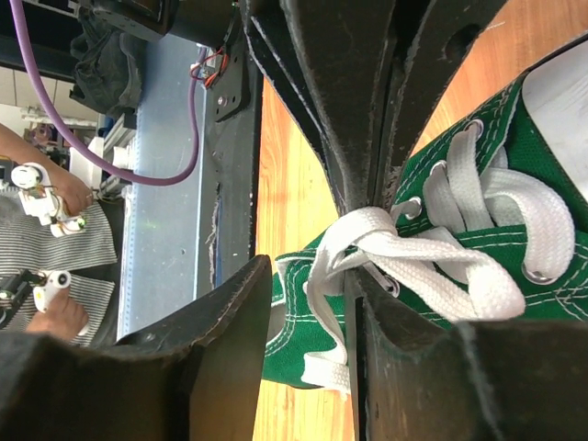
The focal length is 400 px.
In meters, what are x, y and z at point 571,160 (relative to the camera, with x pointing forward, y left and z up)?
(0.100, -0.075, 0.016)

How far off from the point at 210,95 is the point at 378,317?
41.6cm

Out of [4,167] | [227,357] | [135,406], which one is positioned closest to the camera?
[135,406]

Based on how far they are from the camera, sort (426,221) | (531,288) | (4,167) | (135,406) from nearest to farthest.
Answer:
(135,406)
(531,288)
(426,221)
(4,167)

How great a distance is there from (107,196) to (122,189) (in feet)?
0.459

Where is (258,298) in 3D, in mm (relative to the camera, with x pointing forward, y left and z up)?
(125, 11, -24)

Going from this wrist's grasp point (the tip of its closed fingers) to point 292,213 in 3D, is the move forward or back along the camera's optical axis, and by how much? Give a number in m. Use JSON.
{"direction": "forward", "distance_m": 0.146}

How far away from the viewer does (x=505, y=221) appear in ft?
0.374

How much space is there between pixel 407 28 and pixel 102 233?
96.0cm

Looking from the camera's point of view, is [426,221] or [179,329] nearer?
[179,329]

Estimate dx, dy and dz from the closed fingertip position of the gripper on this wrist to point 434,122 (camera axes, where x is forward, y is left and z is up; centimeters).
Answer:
(4.3, -6.5, 6.6)

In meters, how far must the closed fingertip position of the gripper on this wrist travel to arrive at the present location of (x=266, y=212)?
0.184

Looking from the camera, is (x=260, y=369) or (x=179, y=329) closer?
(x=179, y=329)

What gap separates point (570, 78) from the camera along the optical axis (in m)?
0.102

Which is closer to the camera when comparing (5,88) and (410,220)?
(410,220)

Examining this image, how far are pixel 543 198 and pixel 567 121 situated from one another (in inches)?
0.87

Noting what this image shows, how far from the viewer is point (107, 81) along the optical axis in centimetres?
75.0

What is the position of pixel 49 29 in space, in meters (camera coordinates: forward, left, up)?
(3.702, 2.211, 1.730)

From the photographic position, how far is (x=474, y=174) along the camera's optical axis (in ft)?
0.384

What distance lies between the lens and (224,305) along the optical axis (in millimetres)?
100

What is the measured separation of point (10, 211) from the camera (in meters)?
0.822

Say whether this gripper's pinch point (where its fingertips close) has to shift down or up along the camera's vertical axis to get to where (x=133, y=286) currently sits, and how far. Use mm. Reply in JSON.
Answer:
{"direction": "down", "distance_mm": 97}

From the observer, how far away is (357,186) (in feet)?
0.371

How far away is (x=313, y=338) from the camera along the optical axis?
0.561 feet

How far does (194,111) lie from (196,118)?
11 mm

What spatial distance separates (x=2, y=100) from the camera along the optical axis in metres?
4.092

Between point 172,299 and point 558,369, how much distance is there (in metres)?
0.530
